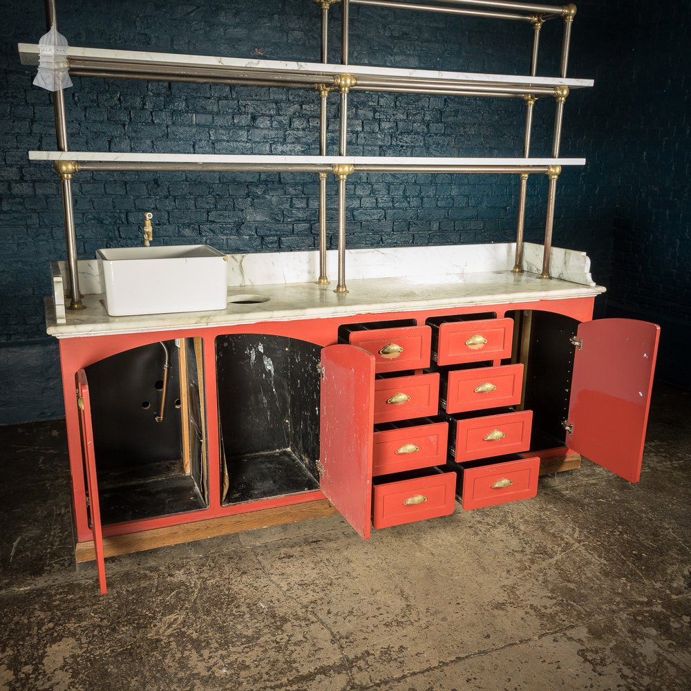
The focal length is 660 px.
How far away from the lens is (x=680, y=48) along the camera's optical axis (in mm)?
4875

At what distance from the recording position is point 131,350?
3.24 m

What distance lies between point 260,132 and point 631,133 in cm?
306

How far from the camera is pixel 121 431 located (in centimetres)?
332

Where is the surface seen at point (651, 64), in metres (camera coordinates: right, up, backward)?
(2.39, 2.19, -5.12)

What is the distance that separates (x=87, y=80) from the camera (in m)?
3.94

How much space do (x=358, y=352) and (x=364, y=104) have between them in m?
2.77

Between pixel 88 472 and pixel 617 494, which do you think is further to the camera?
pixel 617 494

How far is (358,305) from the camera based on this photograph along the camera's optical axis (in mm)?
2846

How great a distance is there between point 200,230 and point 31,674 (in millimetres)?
2958

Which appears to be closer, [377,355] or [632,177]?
[377,355]

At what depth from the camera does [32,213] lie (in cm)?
398

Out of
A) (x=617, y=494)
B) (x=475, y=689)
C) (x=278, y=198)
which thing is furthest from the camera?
(x=278, y=198)

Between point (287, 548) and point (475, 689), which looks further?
point (287, 548)

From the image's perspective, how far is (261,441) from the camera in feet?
11.6

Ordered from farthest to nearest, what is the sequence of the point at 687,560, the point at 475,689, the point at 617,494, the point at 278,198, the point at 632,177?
1. the point at 632,177
2. the point at 278,198
3. the point at 617,494
4. the point at 687,560
5. the point at 475,689

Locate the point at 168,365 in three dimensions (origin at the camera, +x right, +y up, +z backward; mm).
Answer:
(-883, -98, -3275)

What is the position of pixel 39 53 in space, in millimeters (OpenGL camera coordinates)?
(-1156, 1103, -2484)

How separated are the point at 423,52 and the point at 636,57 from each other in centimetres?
184

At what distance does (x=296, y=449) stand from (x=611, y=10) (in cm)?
440

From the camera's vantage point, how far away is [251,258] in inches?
128

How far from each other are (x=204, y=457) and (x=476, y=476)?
1.21m

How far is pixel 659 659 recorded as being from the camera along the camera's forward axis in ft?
7.08
